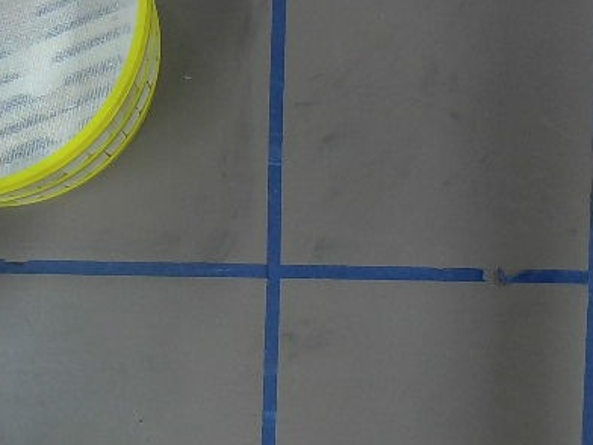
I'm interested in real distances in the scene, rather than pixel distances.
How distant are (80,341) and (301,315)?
0.159 m

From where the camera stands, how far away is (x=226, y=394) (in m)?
0.495

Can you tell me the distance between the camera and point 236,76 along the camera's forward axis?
19.68 inches

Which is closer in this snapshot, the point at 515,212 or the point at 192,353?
the point at 192,353

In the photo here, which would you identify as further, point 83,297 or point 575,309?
point 575,309

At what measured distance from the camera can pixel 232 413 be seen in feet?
1.624

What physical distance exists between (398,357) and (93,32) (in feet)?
0.998

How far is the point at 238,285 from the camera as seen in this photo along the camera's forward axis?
49.7cm

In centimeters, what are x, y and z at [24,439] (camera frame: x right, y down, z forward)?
(-19.2, 15.4, 47.5)

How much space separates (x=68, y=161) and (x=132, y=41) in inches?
2.81

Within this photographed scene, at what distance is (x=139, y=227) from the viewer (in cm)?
48.9

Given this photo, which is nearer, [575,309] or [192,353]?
[192,353]

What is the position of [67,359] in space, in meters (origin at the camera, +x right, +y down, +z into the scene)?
(-0.162, 0.097, 0.480)

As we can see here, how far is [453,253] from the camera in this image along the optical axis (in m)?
0.519

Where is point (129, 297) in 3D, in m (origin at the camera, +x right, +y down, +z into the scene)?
(-0.119, 0.053, 0.487)

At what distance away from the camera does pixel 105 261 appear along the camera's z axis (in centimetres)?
48.5

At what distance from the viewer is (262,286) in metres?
0.500

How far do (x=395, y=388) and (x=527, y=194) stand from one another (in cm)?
17.1

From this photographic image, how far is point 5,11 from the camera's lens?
39.2 cm

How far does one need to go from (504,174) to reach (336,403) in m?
0.206

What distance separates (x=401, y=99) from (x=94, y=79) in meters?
0.224
